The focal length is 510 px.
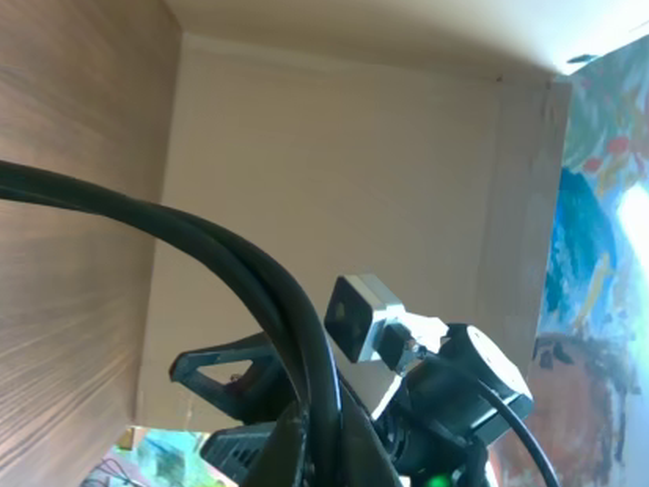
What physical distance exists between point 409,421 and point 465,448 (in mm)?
43

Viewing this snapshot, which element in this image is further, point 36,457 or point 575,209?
point 575,209

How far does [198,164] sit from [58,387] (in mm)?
485

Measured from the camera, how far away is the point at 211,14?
88.0 centimetres

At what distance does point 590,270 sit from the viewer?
1716 millimetres

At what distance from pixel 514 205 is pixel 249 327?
0.60 m

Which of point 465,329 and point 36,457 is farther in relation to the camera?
point 36,457

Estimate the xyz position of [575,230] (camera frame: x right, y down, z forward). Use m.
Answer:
(0.846, -0.045, 1.702)

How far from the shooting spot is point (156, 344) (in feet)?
3.32

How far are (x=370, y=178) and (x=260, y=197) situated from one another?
0.723 feet

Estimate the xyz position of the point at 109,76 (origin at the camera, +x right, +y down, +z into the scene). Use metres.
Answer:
(-0.288, -0.224, 0.682)

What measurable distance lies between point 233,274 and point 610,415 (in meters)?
2.03

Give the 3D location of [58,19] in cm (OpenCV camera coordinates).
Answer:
(-28.1, -23.7, 53.8)

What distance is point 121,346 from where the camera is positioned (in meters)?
0.89

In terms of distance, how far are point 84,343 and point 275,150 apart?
1.613 ft

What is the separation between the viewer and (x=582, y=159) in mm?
1911

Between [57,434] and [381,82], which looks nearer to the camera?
[57,434]

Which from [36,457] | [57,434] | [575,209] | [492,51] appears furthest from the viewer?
[575,209]

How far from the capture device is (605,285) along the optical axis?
1.73 meters

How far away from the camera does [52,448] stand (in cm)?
67.1

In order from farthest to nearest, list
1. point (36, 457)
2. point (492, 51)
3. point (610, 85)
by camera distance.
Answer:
point (610, 85) → point (492, 51) → point (36, 457)

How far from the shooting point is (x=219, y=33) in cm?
95.6

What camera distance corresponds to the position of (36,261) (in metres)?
0.56
